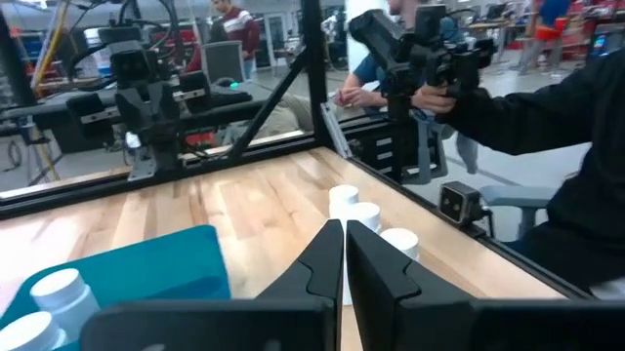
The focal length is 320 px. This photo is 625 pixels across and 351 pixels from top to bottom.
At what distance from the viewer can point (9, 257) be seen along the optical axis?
48.5 cm

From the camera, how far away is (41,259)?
0.473 m

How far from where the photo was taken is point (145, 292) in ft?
1.240

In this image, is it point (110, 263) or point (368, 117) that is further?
point (368, 117)

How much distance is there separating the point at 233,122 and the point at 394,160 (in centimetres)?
59.4

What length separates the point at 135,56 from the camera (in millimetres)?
450

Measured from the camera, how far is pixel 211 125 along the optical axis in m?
1.139

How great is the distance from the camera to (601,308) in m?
0.035

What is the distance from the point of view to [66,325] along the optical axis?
0.286 metres

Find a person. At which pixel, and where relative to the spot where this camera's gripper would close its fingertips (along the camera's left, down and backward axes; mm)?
(546, 116), offset (-440, -140, -500)

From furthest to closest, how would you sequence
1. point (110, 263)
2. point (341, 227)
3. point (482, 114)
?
point (482, 114), point (110, 263), point (341, 227)

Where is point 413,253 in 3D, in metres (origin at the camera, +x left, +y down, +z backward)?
(-0.095, 0.072, -0.306)

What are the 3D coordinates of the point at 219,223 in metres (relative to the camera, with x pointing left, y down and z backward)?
(0.160, 0.075, -0.525)

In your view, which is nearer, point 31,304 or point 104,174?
point 31,304

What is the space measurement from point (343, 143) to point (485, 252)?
455mm

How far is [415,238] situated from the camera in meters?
0.312

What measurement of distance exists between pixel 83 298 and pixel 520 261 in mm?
474

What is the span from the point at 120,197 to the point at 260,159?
1.031 ft
